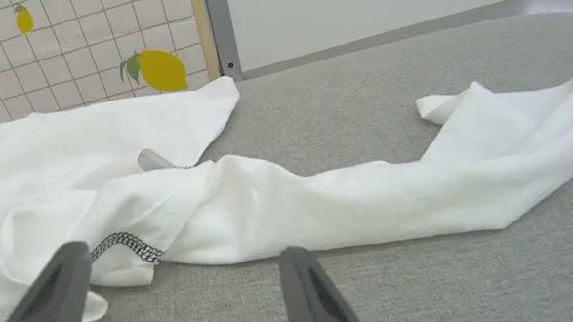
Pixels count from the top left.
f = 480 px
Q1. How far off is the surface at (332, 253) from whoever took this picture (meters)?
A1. 0.233 m

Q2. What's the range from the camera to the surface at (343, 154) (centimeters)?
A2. 29.0 cm

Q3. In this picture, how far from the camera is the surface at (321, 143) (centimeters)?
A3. 30.5 cm

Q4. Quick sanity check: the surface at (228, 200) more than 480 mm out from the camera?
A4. no

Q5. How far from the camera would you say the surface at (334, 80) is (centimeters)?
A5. 38.6 cm

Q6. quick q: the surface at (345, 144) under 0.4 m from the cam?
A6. yes

